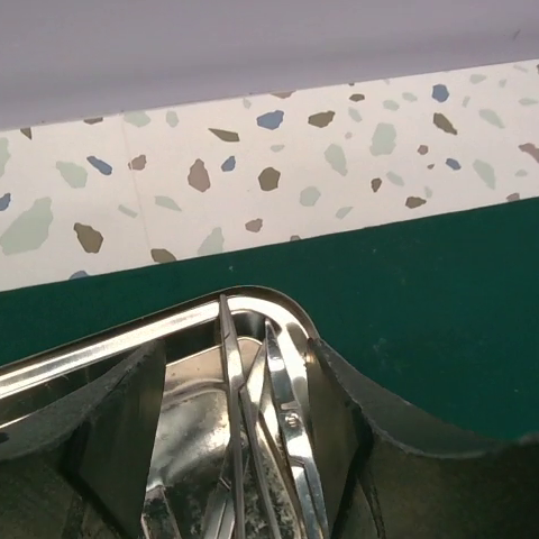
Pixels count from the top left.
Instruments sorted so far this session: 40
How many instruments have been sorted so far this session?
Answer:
40 instruments
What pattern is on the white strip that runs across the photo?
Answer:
It has a terrazzo-style pattern of scattered irregular chips in green, brown and blue.
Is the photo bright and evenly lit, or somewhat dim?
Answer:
It is somewhat dim, with the lower part of the view darker than the top.
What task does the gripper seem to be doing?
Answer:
Handling metal instruments
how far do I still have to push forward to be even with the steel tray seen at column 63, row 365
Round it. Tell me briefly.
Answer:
2 cm more.
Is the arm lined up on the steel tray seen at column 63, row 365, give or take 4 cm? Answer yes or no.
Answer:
no
